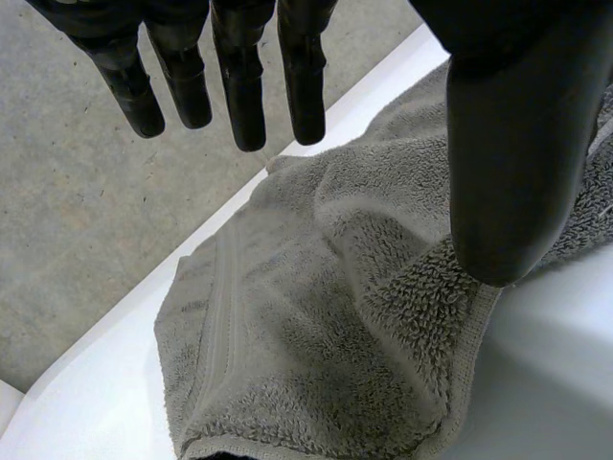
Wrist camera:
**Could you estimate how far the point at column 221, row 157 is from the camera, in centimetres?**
approximately 68.6 centimetres

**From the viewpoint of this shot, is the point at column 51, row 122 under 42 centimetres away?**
no

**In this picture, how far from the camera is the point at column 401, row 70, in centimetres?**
approximately 67.1 centimetres

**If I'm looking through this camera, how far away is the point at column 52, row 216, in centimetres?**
approximately 59.8 centimetres

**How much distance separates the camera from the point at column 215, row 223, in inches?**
approximately 25.7 inches

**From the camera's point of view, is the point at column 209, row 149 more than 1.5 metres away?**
no

